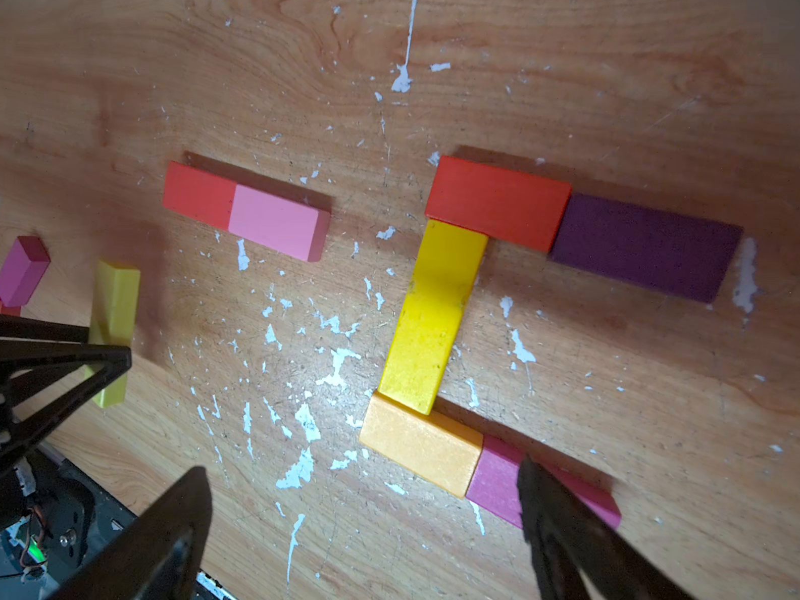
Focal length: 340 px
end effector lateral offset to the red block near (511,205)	right 6.6 centimeters
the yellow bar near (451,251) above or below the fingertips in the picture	above
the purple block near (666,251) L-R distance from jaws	right 11.9 centimeters
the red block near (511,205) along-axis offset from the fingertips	9.3 centimeters
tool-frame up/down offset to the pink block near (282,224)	up 3.1 centimeters
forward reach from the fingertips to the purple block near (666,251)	6.6 centimeters
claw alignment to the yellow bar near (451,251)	right 4.1 centimeters; up 2.9 centimeters
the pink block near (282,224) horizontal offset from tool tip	left 5.0 centimeters
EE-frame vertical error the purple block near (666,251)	up 4.0 centimeters
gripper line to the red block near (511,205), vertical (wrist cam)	up 5.1 centimeters
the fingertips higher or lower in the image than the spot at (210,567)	higher
